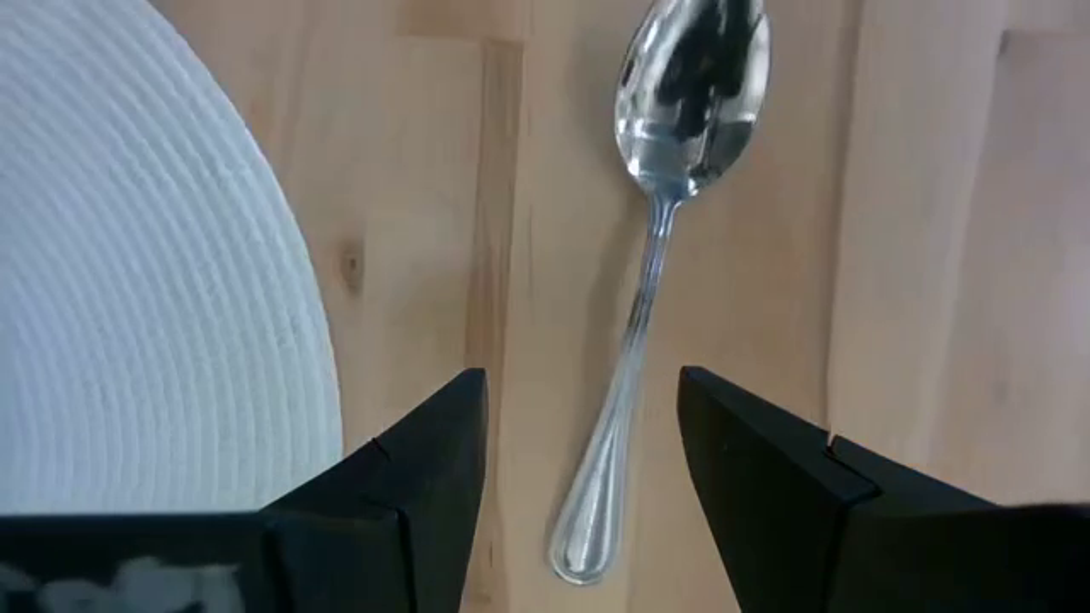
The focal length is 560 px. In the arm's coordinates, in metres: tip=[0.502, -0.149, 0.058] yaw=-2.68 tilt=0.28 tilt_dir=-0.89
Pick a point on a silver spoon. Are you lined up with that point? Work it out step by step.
Silver spoon: pixel (651, 278)
Where the gripper would land: (589, 351)
Offset right in the picture ≈ 0.017 m
Offset up in the picture ≈ 0.022 m
Picture right, in the arm's axes = (cos(yaw), sin(yaw)) = (cos(-2.68), sin(-2.68)) = (-0.895, -0.445)
Picture up, in the arm's axes = (-sin(yaw), cos(yaw)) = (0.445, -0.895)
Move = offset right × picture right + offset up × picture up = 0.017 × (-0.895, -0.445) + 0.022 × (0.445, -0.895) = (-0.005, -0.027) m
Goal = tip + move = (0.502, -0.149) + (-0.005, -0.027) = (0.497, -0.176) m
Length of the move = √((-0.005)² + (-0.027)²) = 0.027 m
Lined up (within 0.02 m)? 0.027 ≥ 0.02, so no
